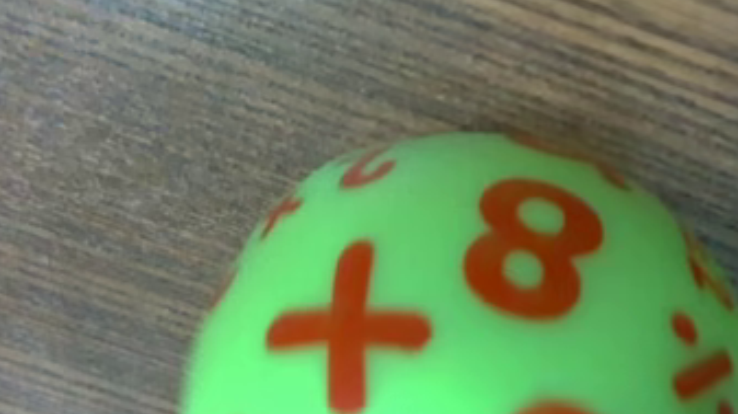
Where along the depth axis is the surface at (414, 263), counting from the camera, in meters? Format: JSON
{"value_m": 0.061}
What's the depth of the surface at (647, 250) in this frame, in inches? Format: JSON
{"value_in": 2.5}
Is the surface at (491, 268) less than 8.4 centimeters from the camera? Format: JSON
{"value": true}
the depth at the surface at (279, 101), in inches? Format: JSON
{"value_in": 4.3}
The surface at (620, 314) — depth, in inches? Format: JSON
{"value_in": 2.3}
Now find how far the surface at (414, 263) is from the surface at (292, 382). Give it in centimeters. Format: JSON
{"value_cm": 1.4}
